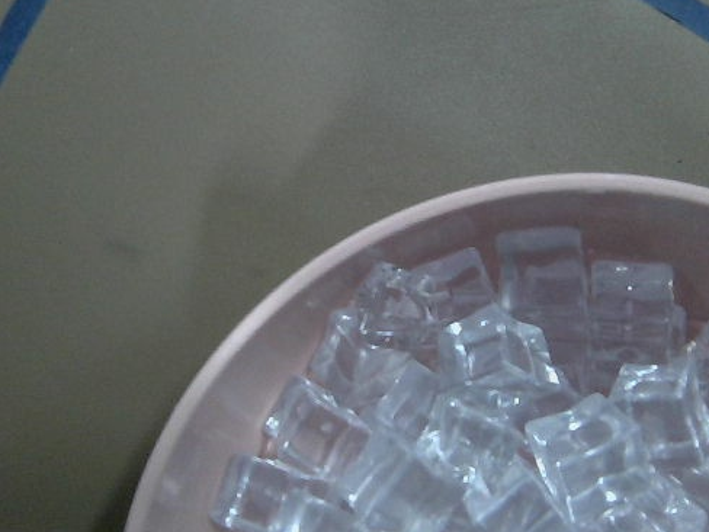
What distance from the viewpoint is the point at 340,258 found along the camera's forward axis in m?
0.139

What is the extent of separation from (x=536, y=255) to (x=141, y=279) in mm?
136

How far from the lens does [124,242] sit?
236mm

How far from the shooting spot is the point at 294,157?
23.4cm

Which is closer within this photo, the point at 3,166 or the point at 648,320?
the point at 648,320

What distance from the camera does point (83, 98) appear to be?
231mm

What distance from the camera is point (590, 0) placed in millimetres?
230

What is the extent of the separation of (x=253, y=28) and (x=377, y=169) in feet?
0.213

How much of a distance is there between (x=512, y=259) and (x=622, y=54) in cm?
9.6

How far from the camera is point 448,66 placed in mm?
232

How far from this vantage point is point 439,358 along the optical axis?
190 millimetres

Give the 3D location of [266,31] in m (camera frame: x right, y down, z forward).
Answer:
(-0.030, -0.081, 0.230)

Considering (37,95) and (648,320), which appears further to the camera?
(37,95)

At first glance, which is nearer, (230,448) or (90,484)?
(230,448)

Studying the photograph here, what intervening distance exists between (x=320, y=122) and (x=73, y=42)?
9.0 cm

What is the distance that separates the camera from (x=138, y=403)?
0.242 metres

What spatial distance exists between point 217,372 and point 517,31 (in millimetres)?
162

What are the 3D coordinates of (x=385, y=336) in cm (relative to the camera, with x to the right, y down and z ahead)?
(0.9, 2.0, 19.5)

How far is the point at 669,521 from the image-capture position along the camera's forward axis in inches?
7.54

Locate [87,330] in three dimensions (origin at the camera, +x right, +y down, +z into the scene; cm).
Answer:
(-9.5, 2.3, 23.9)

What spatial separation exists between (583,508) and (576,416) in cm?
2.4
